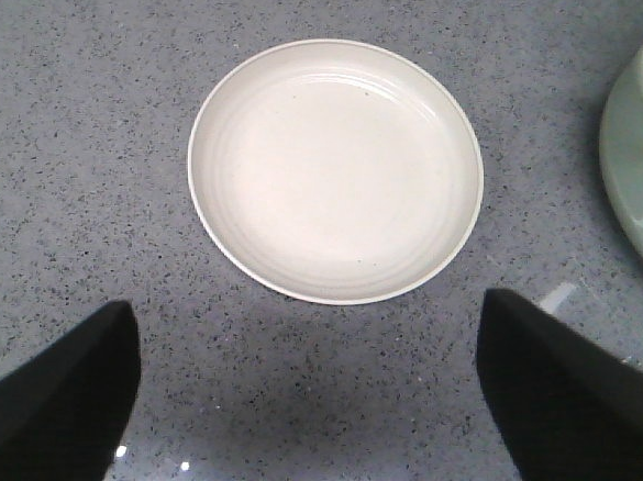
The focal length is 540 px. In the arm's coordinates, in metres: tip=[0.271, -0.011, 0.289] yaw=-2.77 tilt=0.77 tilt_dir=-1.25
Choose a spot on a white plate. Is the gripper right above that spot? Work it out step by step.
White plate: pixel (336, 168)
Where the gripper would land: (279, 385)
Error right in the picture ≈ 0.036 m
Error up in the picture ≈ 0.142 m
Picture right, in the arm's axes = (cos(yaw), sin(yaw)) = (cos(-2.77), sin(-2.77)) = (-0.932, -0.363)
Picture up, in the arm's axes = (-sin(yaw), cos(yaw)) = (0.363, -0.932)
Move = error right × picture right + error up × picture up = 0.036 × (-0.932, -0.363) + 0.142 × (0.363, -0.932) = (0.018, -0.145) m
Goal = tip + move = (0.271, -0.011) + (0.018, -0.145) = (0.289, -0.156) m
Length of the move = √(0.018² + (-0.145)²) = 0.146 m
Lined up (within 0.02 m)? 0.146 ≥ 0.02, so no
